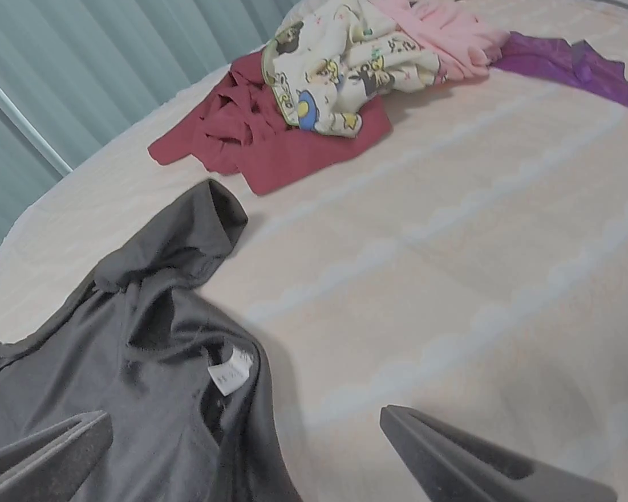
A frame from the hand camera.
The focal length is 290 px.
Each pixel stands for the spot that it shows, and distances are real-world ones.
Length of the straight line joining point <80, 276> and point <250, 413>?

Somewhere around 34.3 cm.

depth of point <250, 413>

The depth is 14.1 cm.

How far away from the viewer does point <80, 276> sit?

32.1 cm, roughly.

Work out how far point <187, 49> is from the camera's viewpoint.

That's 119.3 cm.

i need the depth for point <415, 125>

About 28.9 cm.

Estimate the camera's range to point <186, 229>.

21.9 cm.

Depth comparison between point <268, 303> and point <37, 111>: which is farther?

point <37, 111>

